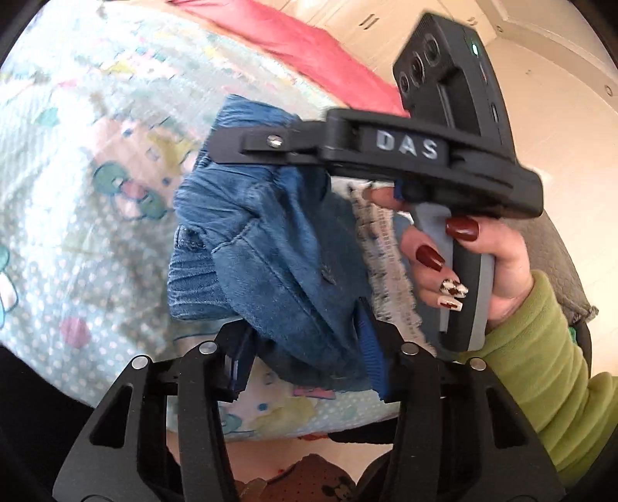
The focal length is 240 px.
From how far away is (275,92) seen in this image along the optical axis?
1.099 ft

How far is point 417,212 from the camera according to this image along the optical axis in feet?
0.38

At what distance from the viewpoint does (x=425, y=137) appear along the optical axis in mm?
61

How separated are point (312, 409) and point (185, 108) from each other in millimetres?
272

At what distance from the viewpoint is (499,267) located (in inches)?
3.96

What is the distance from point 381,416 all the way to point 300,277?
0.18 metres

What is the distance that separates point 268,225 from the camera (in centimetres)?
9.4

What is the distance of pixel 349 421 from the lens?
150 mm

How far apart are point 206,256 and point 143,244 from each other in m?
0.04

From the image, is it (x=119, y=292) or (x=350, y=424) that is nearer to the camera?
(x=119, y=292)

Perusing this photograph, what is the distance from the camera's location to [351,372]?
12.8 cm

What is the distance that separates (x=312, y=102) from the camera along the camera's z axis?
0.43 metres

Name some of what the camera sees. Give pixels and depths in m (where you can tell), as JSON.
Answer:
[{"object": "white patterned cloth", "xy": [386, 263], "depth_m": 0.232}, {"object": "green fleece sleeve", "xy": [541, 366]}, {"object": "grey handle", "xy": [463, 278], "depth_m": 0.110}, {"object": "bed", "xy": [77, 192]}, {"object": "blue denim pants", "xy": [270, 247], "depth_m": 0.095}]

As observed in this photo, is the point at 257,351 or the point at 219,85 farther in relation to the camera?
the point at 219,85

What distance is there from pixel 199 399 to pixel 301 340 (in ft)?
0.19

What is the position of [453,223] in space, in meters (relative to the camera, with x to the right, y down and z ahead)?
(0.067, -0.011, 0.096)

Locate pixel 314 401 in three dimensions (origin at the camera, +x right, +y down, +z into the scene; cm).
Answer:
(0.4, 10.3, 13.4)

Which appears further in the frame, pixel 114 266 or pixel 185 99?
pixel 185 99
